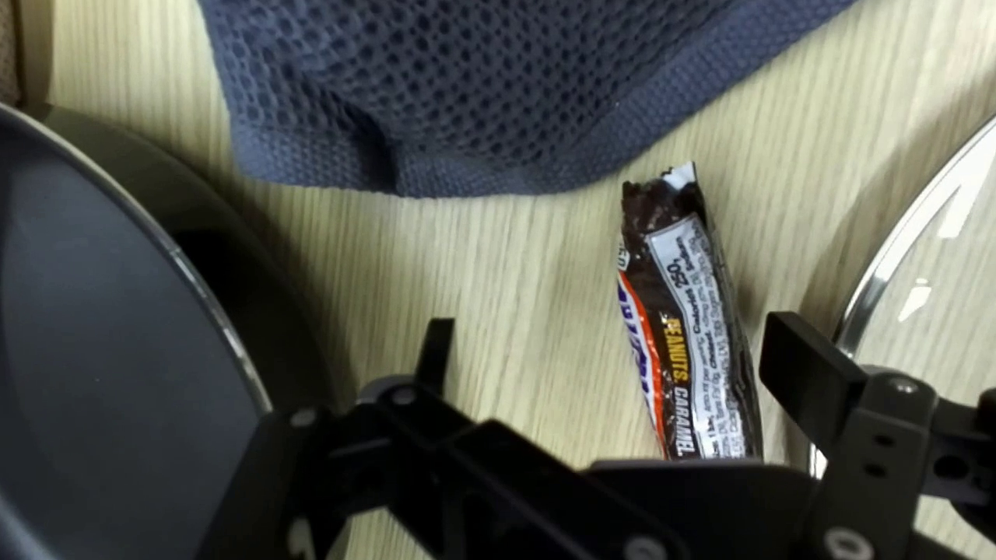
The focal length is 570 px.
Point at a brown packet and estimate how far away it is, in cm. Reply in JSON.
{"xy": [679, 316], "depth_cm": 16.3}
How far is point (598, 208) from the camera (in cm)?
18.6
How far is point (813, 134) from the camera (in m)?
0.165
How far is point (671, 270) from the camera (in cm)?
15.6
